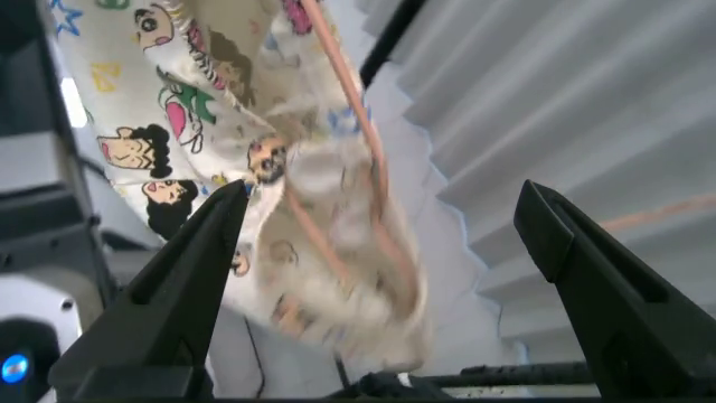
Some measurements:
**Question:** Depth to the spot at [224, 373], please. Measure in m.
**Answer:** 0.735 metres from the camera.

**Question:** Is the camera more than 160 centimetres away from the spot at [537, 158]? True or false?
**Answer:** false

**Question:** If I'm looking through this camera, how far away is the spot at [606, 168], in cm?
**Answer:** 102.7 centimetres, roughly.

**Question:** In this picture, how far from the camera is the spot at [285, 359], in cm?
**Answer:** 103.3 centimetres from the camera.

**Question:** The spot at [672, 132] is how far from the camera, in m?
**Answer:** It's roughly 0.896 metres from the lens.

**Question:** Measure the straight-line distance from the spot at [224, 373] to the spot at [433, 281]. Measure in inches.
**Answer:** I'd say 33.3 inches.

